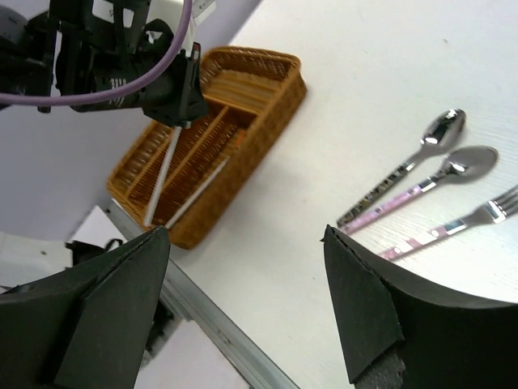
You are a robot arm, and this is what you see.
Does the pink-handled fork at pixel 465,220 lie left or right of the jaws? Right, as far as I can tell.
What is the fingertip distance to the tray at pixel 279,97? Give it in mm. 417 mm, roughly.
how far forward along the approach axis is the pink-handled fork at pixel 465,220 relative to the finger tips
Give it in mm. 127 mm forward.
